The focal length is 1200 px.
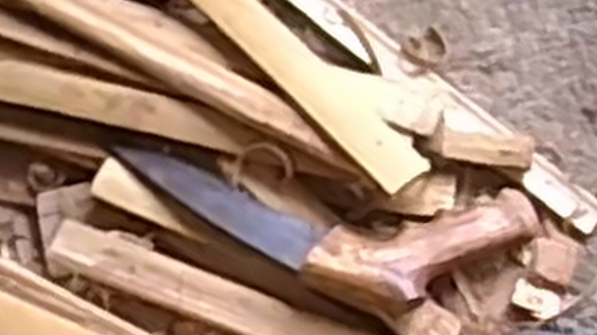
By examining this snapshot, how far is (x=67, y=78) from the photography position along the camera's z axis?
861mm

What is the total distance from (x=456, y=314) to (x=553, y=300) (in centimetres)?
6.7

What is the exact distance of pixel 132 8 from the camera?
34.27 inches

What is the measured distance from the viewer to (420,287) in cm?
78.5

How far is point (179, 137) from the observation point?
0.834 metres

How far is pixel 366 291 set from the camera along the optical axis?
782mm

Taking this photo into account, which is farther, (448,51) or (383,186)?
(448,51)

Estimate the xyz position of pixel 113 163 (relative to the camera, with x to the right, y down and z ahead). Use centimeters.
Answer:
(-12.7, -0.3, 84.4)

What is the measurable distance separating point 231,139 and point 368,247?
0.398 feet

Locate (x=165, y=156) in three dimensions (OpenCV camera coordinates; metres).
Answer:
(-0.091, -0.008, 0.835)

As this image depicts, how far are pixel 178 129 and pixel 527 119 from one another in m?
0.249

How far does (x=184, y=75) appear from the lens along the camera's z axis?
83.4 cm

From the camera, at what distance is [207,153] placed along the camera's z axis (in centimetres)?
83.4

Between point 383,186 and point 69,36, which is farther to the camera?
point 69,36

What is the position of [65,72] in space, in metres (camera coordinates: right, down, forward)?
(-0.163, -0.068, 0.862)

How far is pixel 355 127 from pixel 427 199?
3.07 inches

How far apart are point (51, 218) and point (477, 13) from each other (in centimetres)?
34.0

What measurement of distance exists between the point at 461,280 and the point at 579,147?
13.0 cm

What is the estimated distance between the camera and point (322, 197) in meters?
0.825

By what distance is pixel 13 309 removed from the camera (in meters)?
0.461
